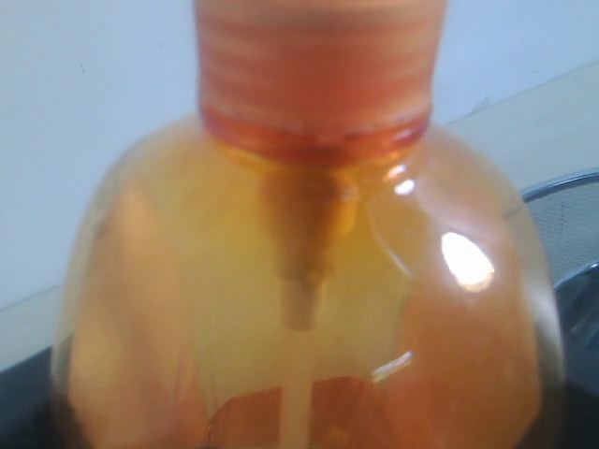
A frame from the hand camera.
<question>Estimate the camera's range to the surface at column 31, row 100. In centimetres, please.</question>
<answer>36.1 cm</answer>
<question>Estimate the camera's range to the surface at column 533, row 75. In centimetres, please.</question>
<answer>45.4 cm</answer>
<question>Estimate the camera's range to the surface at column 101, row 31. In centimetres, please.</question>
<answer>34.4 cm</answer>
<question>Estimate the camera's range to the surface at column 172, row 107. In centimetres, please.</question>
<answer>38.8 cm</answer>
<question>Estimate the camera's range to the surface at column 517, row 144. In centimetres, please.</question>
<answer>40.9 cm</answer>
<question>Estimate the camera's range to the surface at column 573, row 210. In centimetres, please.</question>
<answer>24.7 cm</answer>
